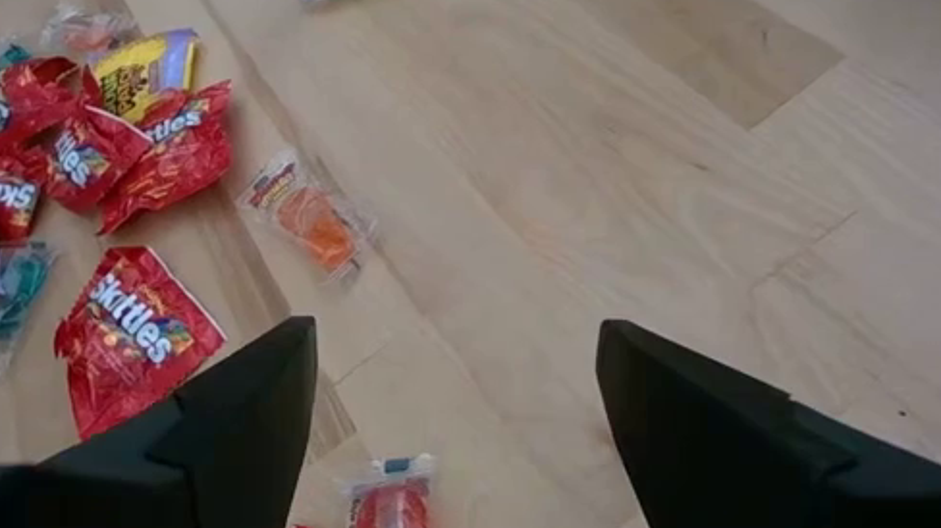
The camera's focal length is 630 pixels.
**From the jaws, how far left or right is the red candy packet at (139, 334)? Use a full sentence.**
Compared with the fingertips, the red candy packet at (139, 334) sits off to the side by 4.9 in left.

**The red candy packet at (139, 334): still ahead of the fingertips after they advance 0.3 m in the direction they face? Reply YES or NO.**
NO

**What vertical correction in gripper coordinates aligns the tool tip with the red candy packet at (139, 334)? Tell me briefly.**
It's 3.3 in down.

